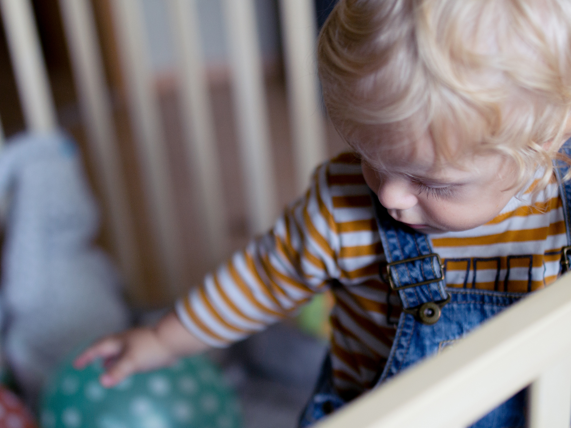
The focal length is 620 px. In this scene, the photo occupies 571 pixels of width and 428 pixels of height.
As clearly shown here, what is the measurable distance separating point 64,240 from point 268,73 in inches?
81.2

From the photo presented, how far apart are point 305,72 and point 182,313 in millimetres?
558

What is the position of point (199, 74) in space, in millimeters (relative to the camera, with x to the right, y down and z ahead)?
(-159, -259, 1152)

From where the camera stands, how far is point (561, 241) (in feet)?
1.61

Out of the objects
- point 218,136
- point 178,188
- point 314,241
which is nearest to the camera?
point 314,241

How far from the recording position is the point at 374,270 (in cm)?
53

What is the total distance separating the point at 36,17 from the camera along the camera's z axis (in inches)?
127

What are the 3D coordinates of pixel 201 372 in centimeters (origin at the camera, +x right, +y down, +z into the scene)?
(-12, 23, 89)

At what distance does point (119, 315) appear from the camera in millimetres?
1098

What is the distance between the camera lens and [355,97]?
387 millimetres

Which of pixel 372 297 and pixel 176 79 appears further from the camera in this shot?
pixel 176 79

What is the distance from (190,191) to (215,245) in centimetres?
81

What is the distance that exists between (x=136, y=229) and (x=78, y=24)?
2.57 ft

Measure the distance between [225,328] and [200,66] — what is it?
68 cm

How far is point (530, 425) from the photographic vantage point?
1.12 ft

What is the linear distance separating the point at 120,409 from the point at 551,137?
2.01 ft

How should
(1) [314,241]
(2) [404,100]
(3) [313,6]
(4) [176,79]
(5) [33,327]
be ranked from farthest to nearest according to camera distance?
(4) [176,79]
(3) [313,6]
(5) [33,327]
(1) [314,241]
(2) [404,100]

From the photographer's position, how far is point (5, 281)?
41.8 inches

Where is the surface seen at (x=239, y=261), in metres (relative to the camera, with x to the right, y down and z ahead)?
(-0.04, 0.05, 0.60)

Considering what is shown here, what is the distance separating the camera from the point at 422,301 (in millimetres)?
489

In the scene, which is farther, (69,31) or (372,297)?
(69,31)

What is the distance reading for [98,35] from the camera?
9.06ft

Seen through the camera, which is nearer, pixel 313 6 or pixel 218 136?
pixel 313 6
